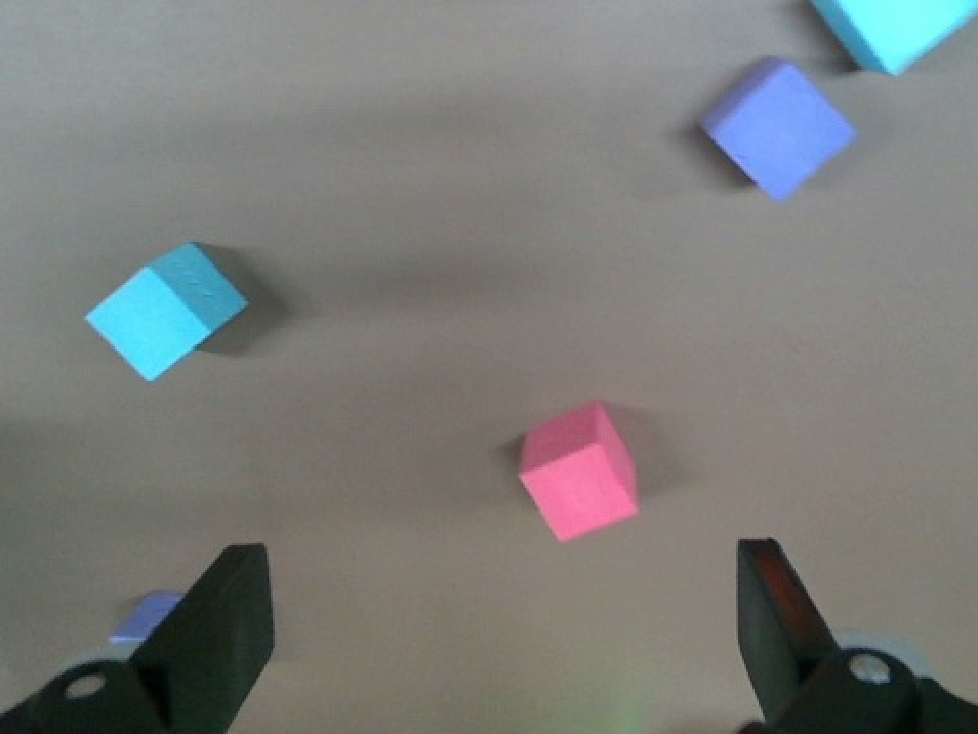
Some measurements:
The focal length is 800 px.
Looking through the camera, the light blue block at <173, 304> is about 50.5 centimetres away.
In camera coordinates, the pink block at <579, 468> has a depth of 52.7 centimetres.
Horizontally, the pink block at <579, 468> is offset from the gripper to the right.
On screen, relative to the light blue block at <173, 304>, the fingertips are lower.
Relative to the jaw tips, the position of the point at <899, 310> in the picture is higher.
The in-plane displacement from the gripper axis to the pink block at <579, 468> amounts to 2.8 centimetres right and 11.6 centimetres down.
